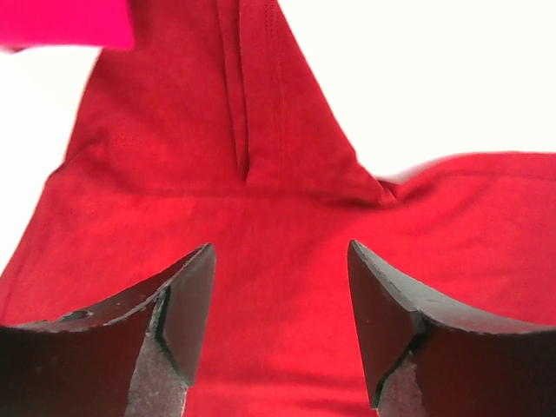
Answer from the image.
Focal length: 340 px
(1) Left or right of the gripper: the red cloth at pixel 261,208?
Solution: Left
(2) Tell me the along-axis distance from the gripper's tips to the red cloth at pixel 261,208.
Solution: Roughly 2.7 inches
